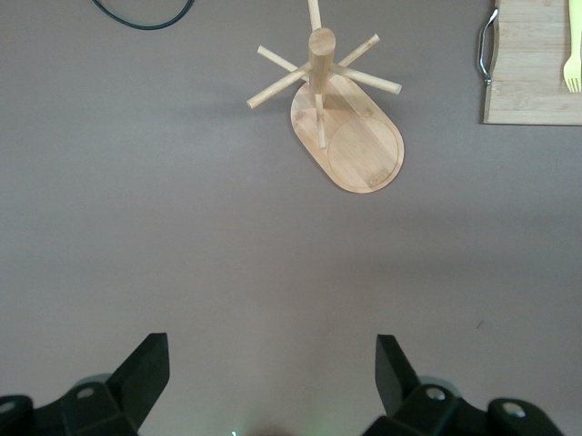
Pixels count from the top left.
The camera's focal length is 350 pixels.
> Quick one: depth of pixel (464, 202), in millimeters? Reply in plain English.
The camera is 613 millimetres from pixel (464, 202).
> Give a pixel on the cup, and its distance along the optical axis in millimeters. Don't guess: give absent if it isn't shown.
absent
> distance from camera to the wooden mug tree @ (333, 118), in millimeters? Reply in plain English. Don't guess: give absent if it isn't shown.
Looks like 591 millimetres.
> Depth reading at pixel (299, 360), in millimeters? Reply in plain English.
Approximately 670 millimetres.
